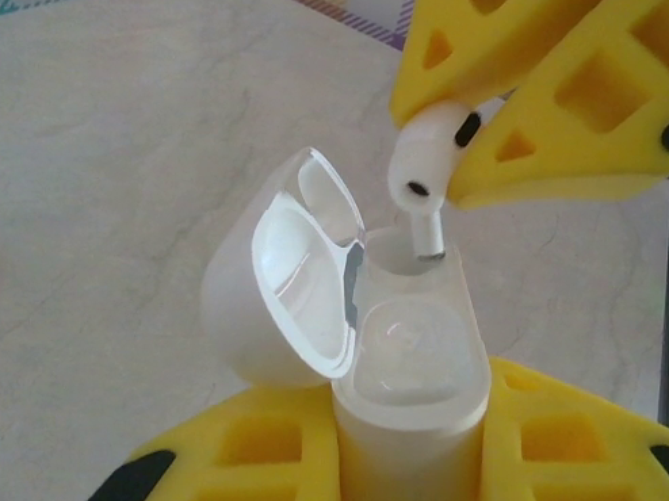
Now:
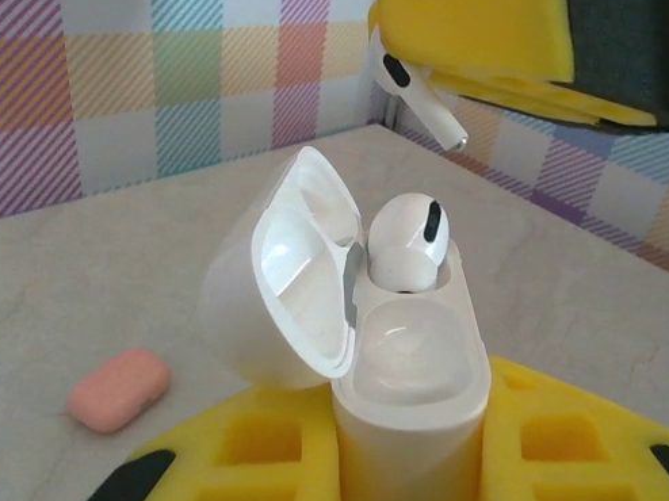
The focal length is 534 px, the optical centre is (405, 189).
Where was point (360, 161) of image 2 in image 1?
[200, 7]
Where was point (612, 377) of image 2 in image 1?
[474, 209]
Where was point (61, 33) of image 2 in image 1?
out of view
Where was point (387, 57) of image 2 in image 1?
moved
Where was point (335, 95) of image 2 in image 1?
out of view
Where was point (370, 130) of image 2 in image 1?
out of view
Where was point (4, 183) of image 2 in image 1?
out of view
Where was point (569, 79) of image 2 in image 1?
moved
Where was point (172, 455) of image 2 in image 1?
on the gripper
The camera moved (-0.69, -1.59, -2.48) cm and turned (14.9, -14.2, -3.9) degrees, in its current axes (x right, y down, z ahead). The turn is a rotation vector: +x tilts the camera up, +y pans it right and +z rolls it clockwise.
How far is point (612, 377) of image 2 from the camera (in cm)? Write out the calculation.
Match in image 1: (474, 209)
Lens distortion: small
With the camera's turn undone = (474, 209) rotated by (-14.9, 14.2, 3.9) degrees = (617, 370)
Disparity in y = 370 − 377 = -7 px, too small to triangulate
Estimated depth ≈ 48.0 cm
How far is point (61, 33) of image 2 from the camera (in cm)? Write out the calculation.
Match in image 1: out of view, so can't triangulate
Estimated depth ≈ 50.4 cm
